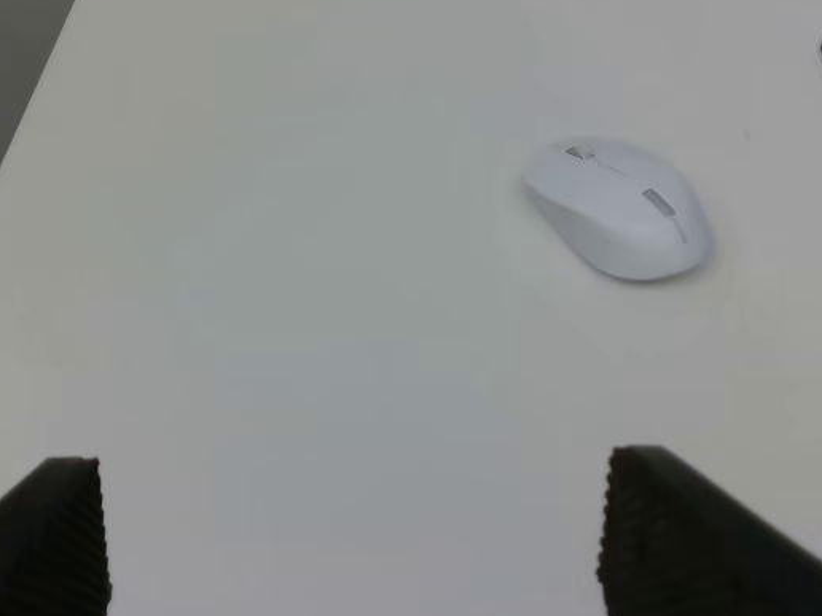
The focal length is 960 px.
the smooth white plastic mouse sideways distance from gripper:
13.5 centimetres right
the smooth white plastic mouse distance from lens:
45.0 centimetres
